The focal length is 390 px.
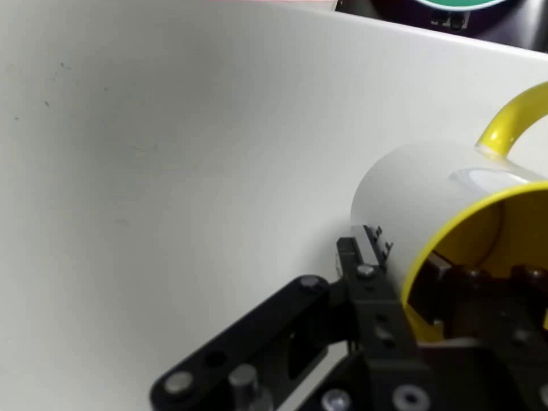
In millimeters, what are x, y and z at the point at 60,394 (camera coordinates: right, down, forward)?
(-266, 237, 513)

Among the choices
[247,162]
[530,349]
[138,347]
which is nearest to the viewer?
[530,349]

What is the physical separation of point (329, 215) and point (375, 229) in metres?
0.16

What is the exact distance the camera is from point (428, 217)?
121mm

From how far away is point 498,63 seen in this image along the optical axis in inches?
9.50

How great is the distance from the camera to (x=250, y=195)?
0.33 meters

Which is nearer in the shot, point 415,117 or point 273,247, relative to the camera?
point 415,117

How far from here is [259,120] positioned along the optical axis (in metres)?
0.30

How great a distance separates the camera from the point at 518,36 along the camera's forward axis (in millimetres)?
367

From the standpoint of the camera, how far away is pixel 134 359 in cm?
44.8

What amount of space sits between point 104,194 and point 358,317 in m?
0.34

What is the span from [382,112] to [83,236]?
312 mm

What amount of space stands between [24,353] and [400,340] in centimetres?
55.3

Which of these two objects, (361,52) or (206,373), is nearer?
(206,373)

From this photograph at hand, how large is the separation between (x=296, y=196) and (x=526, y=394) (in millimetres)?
254

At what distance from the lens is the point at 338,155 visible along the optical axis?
294 mm

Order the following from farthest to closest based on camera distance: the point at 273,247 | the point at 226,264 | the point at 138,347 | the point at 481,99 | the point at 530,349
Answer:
1. the point at 138,347
2. the point at 226,264
3. the point at 273,247
4. the point at 481,99
5. the point at 530,349

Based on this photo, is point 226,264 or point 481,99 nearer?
point 481,99

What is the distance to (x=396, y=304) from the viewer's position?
0.328 feet

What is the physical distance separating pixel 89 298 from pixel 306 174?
28.5 centimetres

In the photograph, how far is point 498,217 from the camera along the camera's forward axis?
18.7cm

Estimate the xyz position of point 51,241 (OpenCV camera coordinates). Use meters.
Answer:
(-0.227, 0.037, 0.420)

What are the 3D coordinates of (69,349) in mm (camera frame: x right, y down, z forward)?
(-236, 168, 475)
